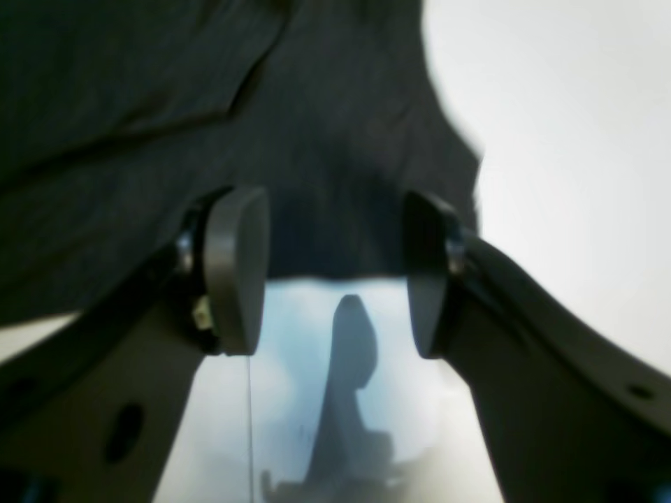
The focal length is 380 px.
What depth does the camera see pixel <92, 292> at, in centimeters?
25.1
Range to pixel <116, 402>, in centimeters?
6.3
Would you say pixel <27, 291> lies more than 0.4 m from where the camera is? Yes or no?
no
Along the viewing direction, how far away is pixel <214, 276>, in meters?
0.085
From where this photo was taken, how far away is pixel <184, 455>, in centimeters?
22.1
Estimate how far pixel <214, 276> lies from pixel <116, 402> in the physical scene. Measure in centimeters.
3.1
